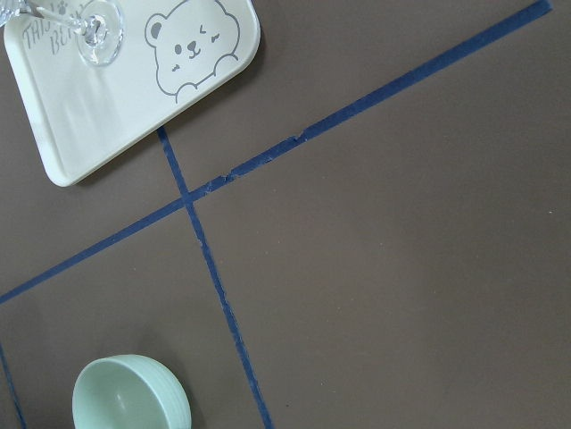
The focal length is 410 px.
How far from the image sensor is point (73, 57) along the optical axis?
460mm

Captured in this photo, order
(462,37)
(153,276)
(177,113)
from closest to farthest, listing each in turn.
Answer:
(462,37) < (177,113) < (153,276)

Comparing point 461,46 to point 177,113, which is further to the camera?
point 177,113

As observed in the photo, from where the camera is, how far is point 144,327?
17.61 inches

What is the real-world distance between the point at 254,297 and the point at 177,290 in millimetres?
91

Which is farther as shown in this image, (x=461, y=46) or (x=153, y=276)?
(x=153, y=276)

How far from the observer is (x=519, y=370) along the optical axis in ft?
0.944

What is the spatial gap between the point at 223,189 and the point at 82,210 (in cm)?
20.0

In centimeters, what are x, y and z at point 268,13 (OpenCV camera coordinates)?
(-1.6, -16.9, 35.1)

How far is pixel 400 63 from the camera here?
30.6 cm

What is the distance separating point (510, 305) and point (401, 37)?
0.677ft

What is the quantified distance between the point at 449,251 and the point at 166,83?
0.985 ft

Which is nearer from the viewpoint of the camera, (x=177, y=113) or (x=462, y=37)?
(x=462, y=37)

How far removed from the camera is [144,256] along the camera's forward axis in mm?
439

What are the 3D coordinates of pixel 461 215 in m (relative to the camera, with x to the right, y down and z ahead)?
(0.126, 0.002, 0.296)

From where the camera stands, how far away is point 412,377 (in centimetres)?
32.2

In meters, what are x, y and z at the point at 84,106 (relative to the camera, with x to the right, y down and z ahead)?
(-0.225, -0.118, 0.458)

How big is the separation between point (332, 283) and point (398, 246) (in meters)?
0.064

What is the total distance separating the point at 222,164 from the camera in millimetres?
384

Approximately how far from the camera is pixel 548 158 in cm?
27.0

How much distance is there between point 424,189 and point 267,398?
23.7cm

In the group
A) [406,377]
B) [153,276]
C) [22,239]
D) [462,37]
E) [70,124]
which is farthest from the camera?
[22,239]

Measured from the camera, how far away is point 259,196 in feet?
1.212
